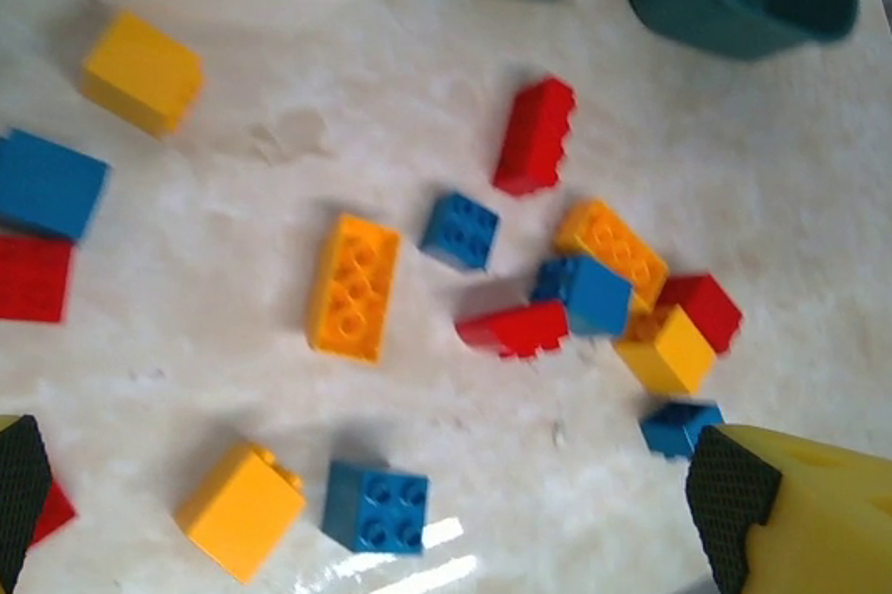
### To push the orange cube near <241, 509> off the nearer of the photo's left and right edges, which side of it do I poke, left or right? Answer in JSON.
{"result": "right"}

### Say the orange cube near <241, 509> is blown leftward. Does it drift toward the edge or the middle of the image? Answer in JSON.
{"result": "the edge"}

